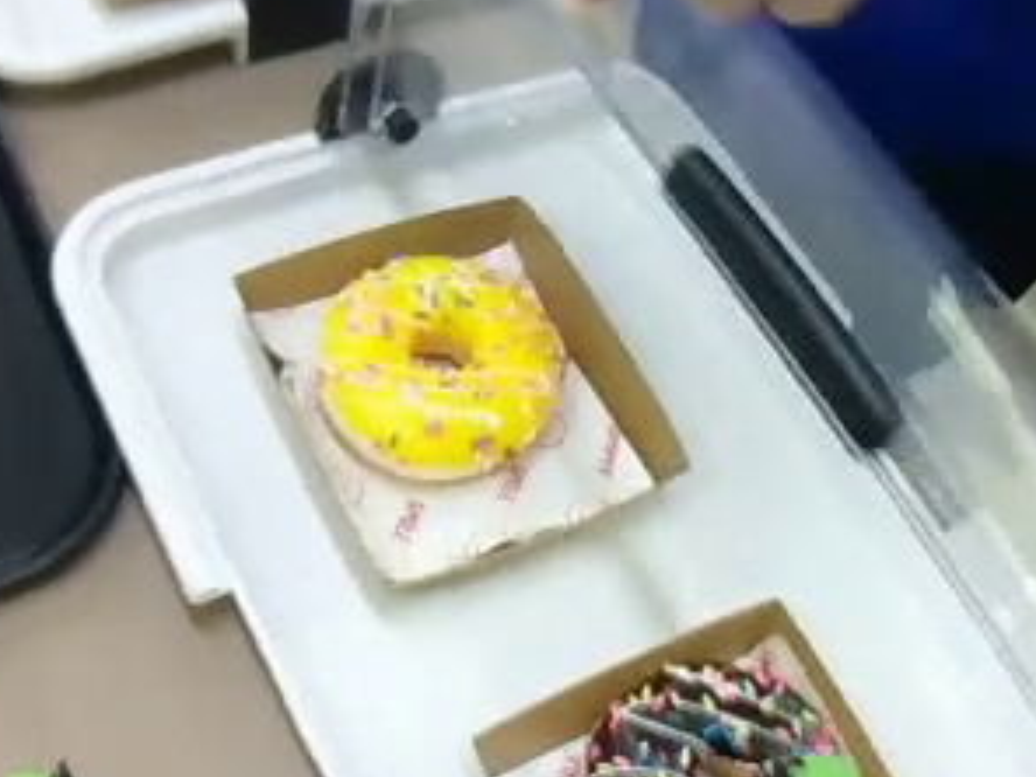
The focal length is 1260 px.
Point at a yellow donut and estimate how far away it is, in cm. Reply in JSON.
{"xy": [442, 348], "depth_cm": 48.6}
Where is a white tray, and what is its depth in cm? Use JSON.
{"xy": [393, 677], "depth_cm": 43.5}
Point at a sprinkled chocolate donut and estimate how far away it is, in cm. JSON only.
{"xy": [698, 722], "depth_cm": 40.8}
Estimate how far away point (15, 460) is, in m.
0.45
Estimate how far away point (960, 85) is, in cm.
61.9
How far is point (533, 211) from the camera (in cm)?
52.0
